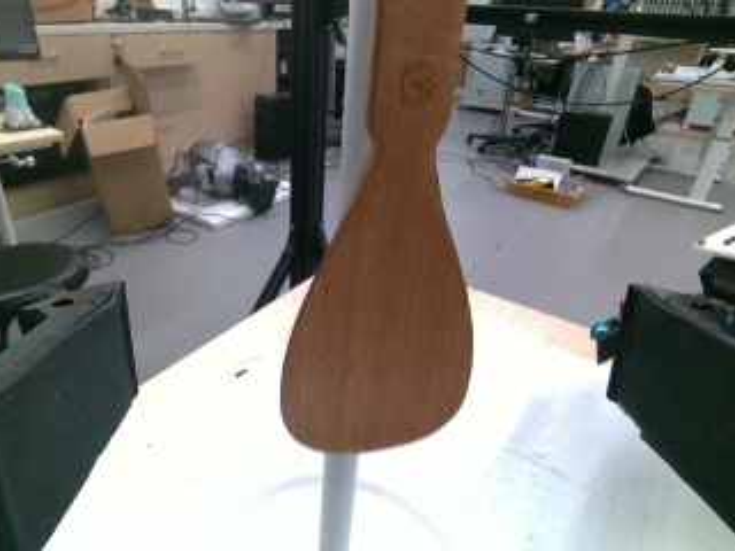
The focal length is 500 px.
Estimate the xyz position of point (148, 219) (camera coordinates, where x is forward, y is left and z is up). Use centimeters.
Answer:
(226.4, 103.4, 26.6)

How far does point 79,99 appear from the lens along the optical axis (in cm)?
223.6

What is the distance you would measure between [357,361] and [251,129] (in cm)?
346.5

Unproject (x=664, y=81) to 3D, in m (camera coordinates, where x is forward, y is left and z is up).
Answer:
(2.855, -1.611, 1.058)

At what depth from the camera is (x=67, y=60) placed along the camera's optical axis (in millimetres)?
2235

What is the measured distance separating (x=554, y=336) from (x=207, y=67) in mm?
2889

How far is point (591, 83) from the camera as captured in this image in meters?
3.497

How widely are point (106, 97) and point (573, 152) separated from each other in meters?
2.871

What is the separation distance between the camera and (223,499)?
0.401 meters

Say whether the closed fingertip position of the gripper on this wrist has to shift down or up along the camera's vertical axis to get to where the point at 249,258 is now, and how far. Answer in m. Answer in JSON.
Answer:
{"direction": "up", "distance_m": 0.081}

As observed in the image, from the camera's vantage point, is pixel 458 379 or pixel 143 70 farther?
pixel 143 70

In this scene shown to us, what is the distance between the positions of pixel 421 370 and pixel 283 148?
3.229 meters

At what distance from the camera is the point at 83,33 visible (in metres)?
2.258

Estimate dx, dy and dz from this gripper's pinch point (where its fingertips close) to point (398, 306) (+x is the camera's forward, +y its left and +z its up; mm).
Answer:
(62, -11, -3)

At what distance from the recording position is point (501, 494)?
43.7 cm

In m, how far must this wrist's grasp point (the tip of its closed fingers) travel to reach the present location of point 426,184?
0.061

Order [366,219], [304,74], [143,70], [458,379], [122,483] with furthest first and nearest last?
[143,70] → [304,74] → [122,483] → [458,379] → [366,219]

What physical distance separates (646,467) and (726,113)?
3181mm

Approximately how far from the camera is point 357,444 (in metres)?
0.202

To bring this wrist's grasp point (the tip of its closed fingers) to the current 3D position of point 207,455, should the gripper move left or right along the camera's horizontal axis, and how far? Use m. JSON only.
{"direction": "left", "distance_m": 0.143}

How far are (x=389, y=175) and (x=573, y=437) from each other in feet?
1.450

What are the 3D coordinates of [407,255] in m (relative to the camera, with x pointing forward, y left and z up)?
(0.168, -0.013, 0.007)

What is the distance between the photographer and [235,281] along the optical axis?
75.66 inches

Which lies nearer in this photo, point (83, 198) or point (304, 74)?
point (304, 74)

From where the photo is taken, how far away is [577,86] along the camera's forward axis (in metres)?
3.529

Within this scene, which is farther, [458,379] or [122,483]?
[122,483]

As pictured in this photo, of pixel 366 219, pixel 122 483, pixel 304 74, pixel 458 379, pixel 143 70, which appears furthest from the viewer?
pixel 143 70
